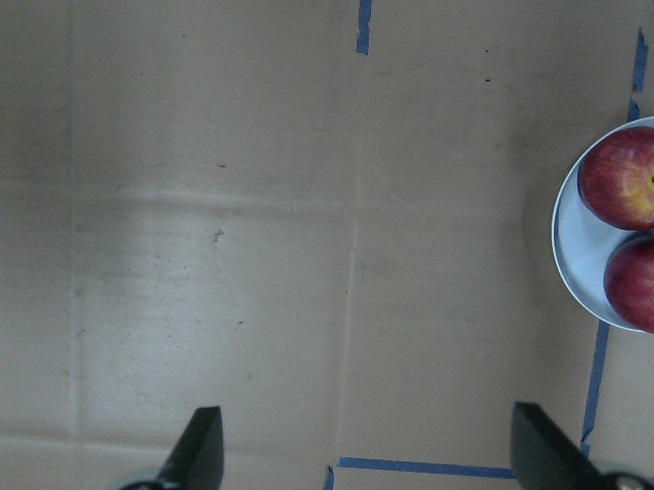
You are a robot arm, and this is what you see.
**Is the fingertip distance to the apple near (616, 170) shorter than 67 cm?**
yes

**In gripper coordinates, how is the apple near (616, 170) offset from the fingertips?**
right: 19.6 cm, up: 9.3 cm, forward: 19.8 cm

